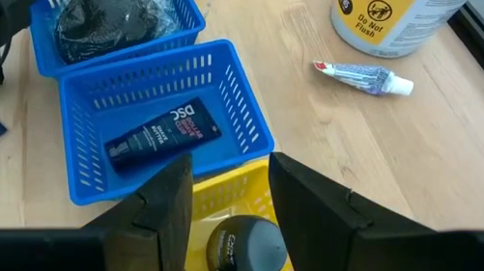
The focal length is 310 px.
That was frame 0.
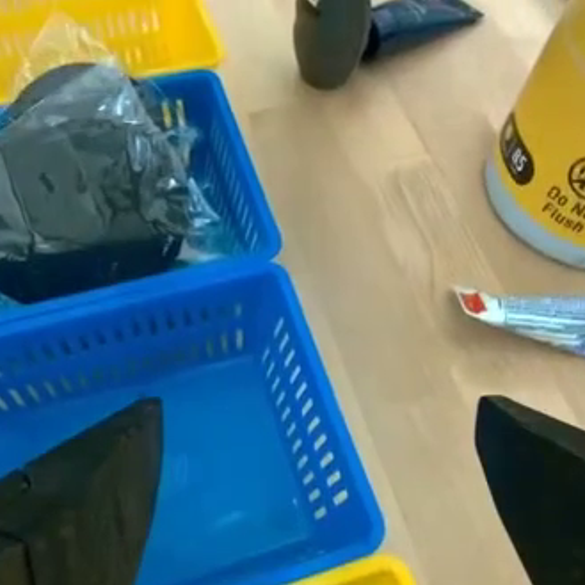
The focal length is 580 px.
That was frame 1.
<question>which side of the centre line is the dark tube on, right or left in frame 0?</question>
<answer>Left.</answer>
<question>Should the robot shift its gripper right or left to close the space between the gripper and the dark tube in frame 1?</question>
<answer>Right.</answer>
